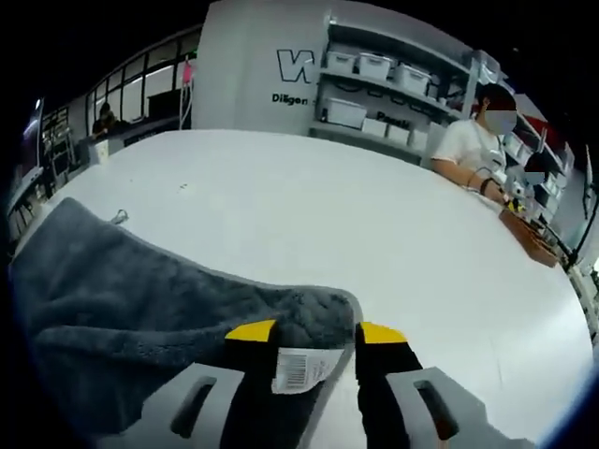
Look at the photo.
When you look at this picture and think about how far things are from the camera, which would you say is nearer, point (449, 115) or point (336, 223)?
point (336, 223)

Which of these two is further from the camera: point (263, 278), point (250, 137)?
point (250, 137)

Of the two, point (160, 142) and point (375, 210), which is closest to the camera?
point (375, 210)

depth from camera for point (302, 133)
around 224.3cm

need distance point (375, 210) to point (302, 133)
around 226.4cm

